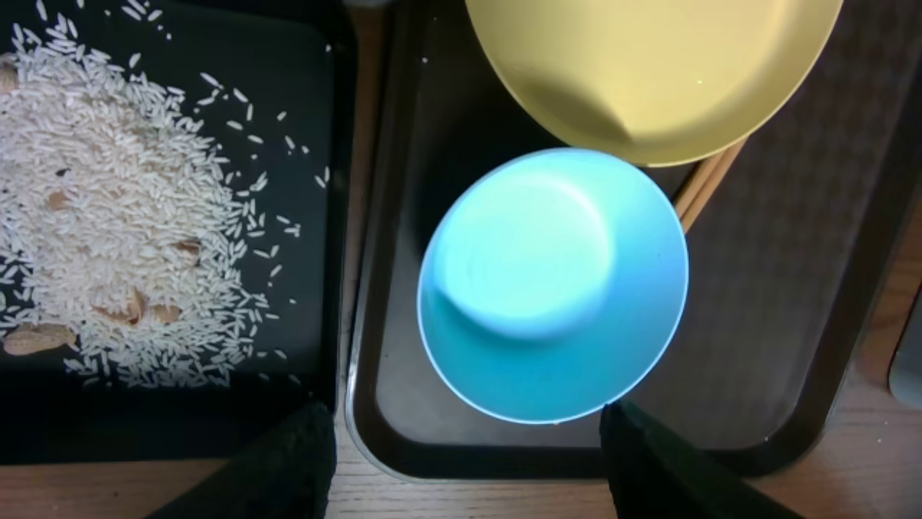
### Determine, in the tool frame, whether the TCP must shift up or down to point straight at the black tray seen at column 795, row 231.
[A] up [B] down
[B] down

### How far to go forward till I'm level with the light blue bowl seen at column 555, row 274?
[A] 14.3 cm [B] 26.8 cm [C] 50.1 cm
[A] 14.3 cm

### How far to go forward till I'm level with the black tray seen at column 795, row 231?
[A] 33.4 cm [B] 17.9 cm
[B] 17.9 cm

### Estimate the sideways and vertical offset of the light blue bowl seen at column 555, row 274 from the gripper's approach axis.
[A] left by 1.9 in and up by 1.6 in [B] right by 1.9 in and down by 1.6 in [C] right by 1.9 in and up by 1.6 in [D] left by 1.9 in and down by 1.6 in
[B] right by 1.9 in and down by 1.6 in

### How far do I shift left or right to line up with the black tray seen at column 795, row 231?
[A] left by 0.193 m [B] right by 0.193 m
[B] right by 0.193 m

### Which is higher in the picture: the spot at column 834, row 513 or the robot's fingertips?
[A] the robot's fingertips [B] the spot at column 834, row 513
[A] the robot's fingertips

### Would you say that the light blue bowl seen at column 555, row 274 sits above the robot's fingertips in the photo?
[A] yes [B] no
[A] yes

